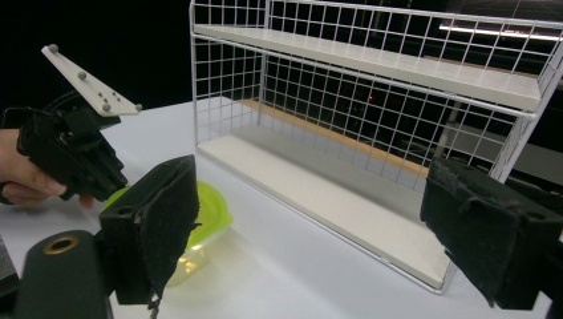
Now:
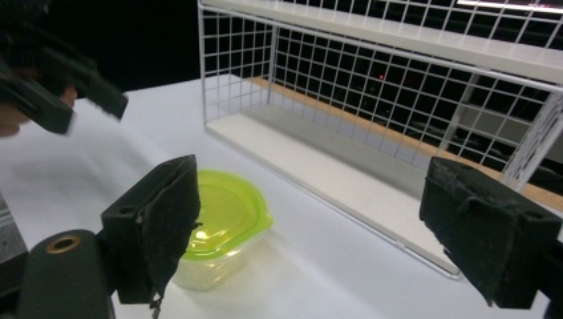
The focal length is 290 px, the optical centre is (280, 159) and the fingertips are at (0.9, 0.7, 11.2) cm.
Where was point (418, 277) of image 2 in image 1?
[403, 292]
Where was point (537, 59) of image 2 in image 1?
[503, 86]
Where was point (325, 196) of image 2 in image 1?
[312, 213]
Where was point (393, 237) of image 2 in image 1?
[378, 253]
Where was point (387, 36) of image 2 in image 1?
[367, 64]
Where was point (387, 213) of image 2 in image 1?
[373, 230]
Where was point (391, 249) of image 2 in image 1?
[375, 264]
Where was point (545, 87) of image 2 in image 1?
[511, 112]
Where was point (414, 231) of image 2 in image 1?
[400, 248]
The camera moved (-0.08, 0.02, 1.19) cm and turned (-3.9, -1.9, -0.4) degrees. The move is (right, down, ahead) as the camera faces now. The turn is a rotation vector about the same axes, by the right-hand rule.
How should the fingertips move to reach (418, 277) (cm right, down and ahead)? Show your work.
Same point in image 1: (403, 292)
Lens distortion: small
Without the rotation = (403, 292) rotated by (3.9, 1.9, 0.4) degrees = (410, 271)
Disparity in x = 410 − 418 = -8 px, too small to triangulate
Depth by eye ≈ 27.8 cm
Right of the camera ≈ 13.4 cm
Down from the camera ≈ 11.4 cm
From the fingertips = (right, down, depth) − fingertips = (13.4, 11.4, 27.8) − (0.9, 0.7, 11.2) = (12.5, 10.7, 16.6) cm
Is that point where the fingertips would close? no
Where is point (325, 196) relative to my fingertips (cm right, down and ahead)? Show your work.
Same point in image 1: (312, 213)
Lens distortion: small
Without the rotation = (312, 213) rotated by (3.9, 1.9, 0.4) degrees = (321, 193)
Disparity in x = 321 − 325 = -4 px, too small to triangulate
Depth by eye ≈ 35.4 cm
Right of the camera = (x − centre x) × depth ÷ focal length = (325 − 280) × 35.4 ÷ 290 = 5.5 cm
Down from the camera = (y − centre y) × depth ÷ focal length = (196 − 159) × 35.4 ÷ 290 = 4.5 cm
From the fingertips = (right, down, depth) − fingertips = (5.5, 4.5, 35.4) − (0.9, 0.7, 11.2) = (4.6, 3.8, 24.2) cm
Is that point where the fingertips would close? no
